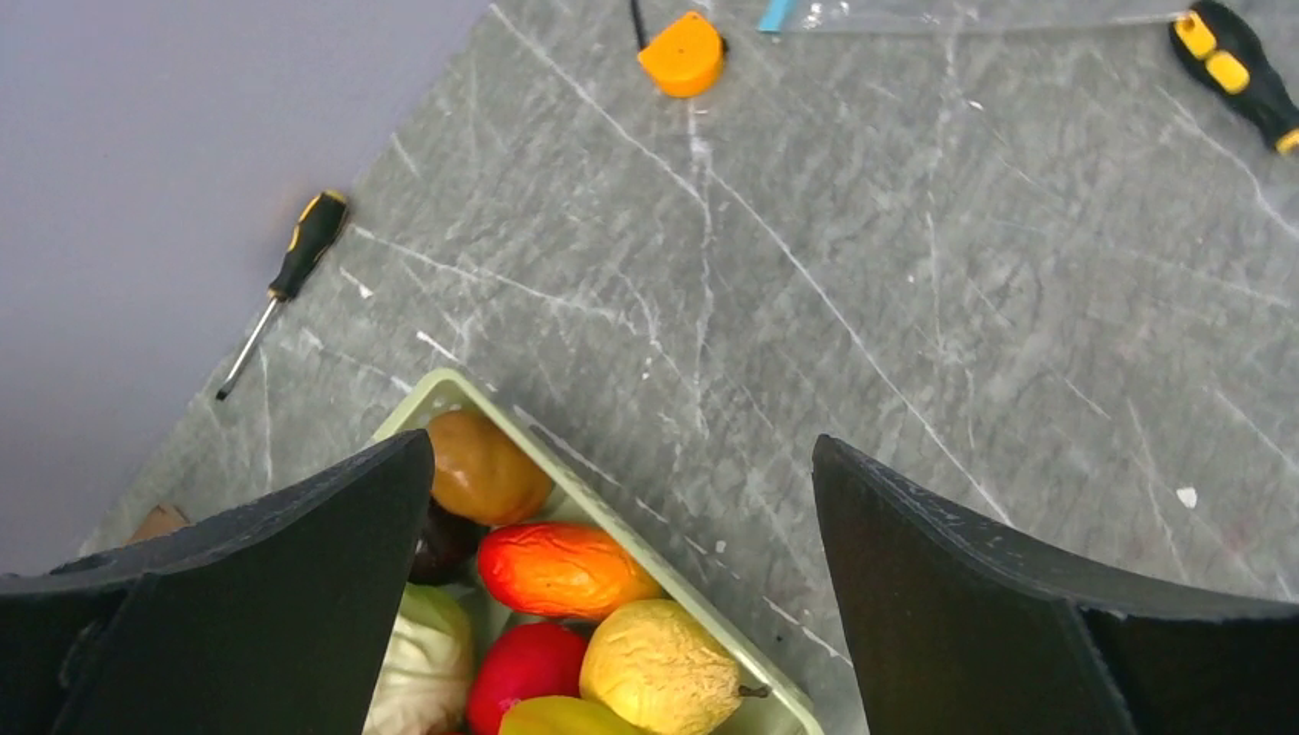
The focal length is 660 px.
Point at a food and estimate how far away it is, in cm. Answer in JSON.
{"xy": [556, 570], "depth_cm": 37.3}
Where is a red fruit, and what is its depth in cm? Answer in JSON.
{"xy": [529, 666], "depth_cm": 34.7}
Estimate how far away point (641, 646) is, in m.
0.315
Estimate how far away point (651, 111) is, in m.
0.509
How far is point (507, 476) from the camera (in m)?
0.377
